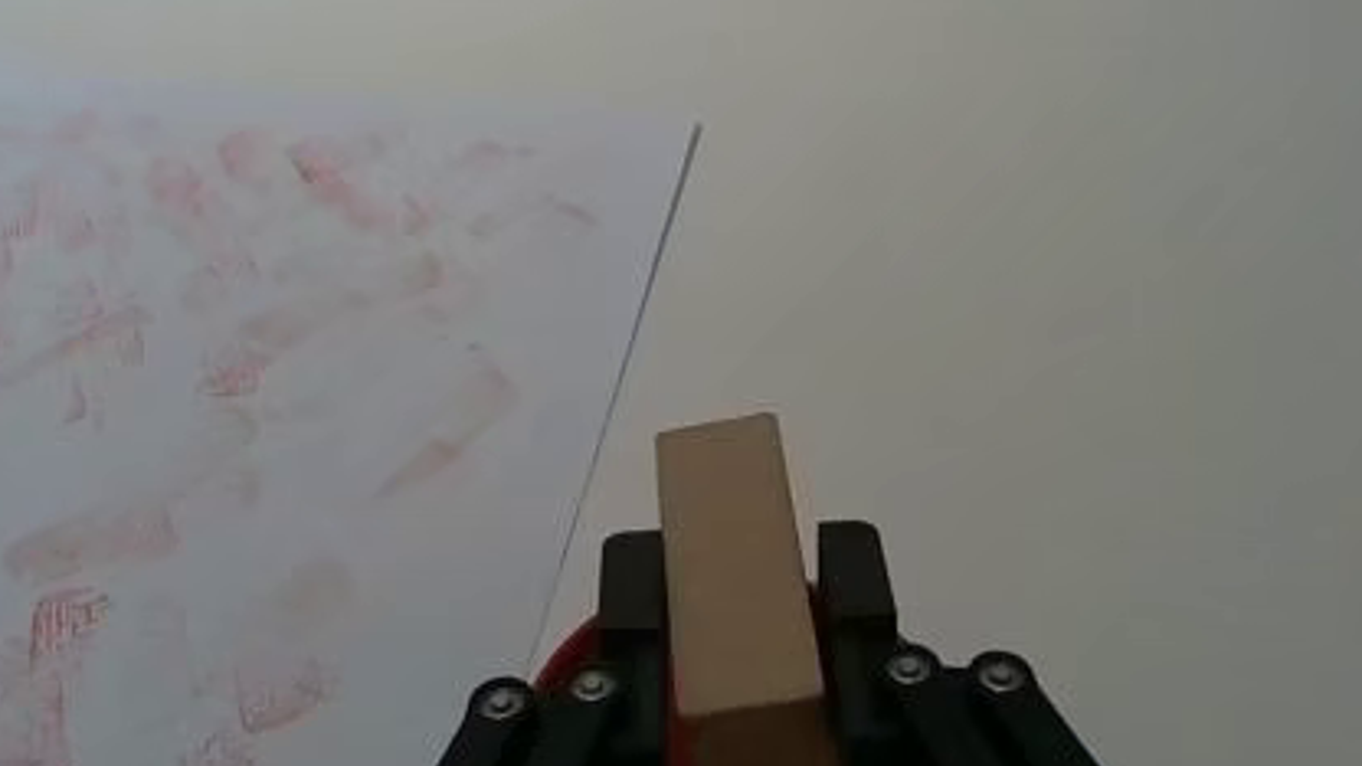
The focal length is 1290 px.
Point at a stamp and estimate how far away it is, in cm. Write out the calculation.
Pixel: (741, 548)
Edges: (668, 635), (813, 610)
Span in the image = sqrt((813 - 668)**2 + (635 - 610)**2) = 147 px
Physical span ~ 1.8 cm
Distance = focal length * physical span / span in the image = 1290 * 1.8 / 147 = 15.8 cm
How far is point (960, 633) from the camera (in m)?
0.216
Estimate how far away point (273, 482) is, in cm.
24.1
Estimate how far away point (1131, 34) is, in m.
0.362
